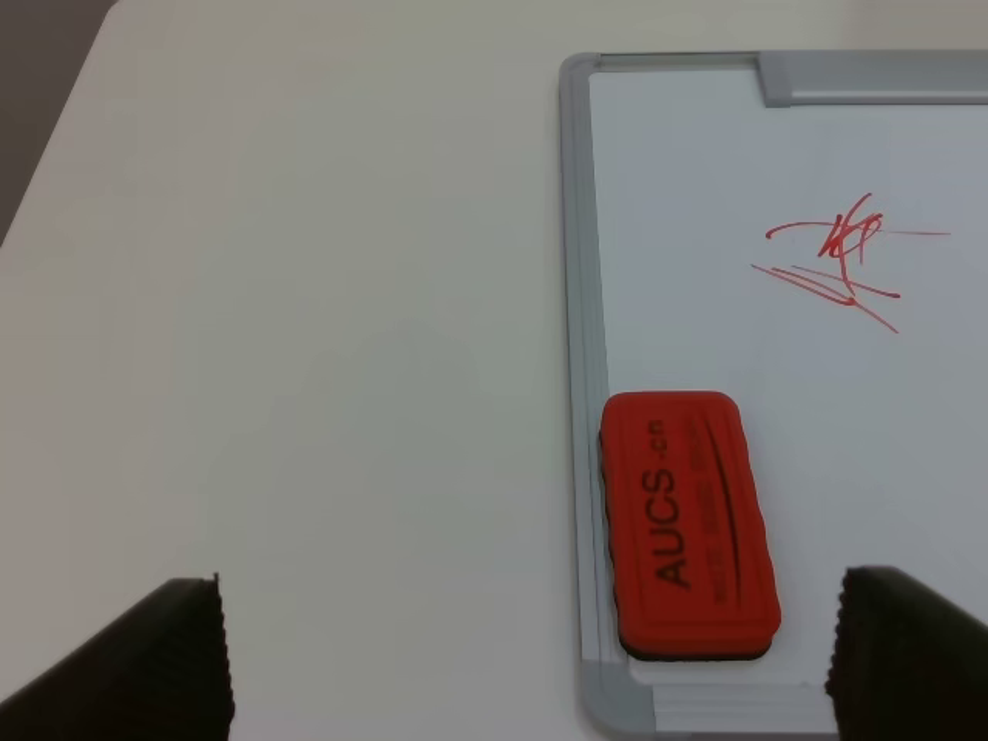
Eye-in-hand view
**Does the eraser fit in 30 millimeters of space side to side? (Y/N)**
N.

